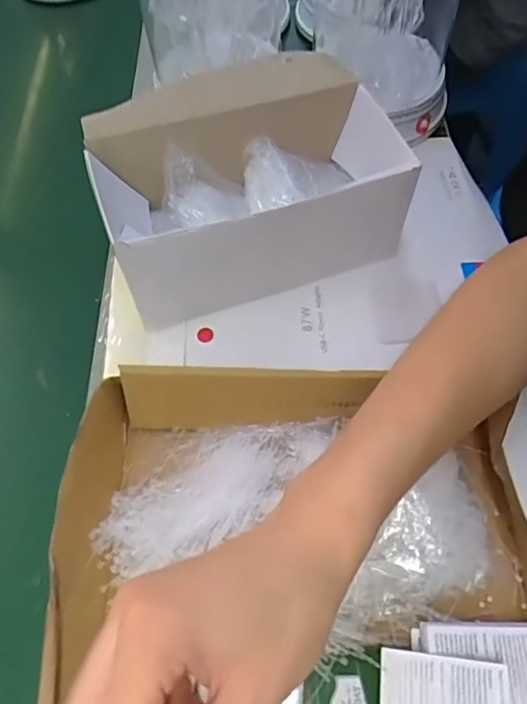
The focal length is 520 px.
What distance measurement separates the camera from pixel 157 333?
0.441 meters

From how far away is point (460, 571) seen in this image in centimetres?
32.6

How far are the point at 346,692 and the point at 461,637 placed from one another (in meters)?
0.076

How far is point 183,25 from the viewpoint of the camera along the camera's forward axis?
18.09 inches

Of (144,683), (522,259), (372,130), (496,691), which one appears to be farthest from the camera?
(372,130)

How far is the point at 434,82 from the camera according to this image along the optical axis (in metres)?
0.510

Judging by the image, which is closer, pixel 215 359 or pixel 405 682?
pixel 405 682

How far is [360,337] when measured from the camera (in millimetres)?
432

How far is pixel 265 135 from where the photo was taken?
43.0 cm

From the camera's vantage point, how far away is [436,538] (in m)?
0.326

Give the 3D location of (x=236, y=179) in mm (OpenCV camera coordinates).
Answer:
(-23, -149, 453)

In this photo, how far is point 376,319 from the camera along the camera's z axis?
0.430 m

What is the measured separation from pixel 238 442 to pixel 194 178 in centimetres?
21.0

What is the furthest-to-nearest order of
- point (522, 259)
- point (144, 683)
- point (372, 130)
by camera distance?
point (372, 130)
point (522, 259)
point (144, 683)

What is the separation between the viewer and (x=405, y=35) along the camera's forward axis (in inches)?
20.10

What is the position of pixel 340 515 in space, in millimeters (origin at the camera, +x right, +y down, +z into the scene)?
(34, 73, 235)

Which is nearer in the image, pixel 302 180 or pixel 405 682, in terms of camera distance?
pixel 405 682

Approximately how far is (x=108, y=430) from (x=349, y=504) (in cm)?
19.2

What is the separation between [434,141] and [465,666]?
0.447 m

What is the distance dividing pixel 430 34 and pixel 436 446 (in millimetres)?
445

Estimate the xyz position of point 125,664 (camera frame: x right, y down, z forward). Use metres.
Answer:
(-0.048, 0.110, 0.185)

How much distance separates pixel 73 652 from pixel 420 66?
1.821ft

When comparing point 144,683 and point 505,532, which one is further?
point 505,532
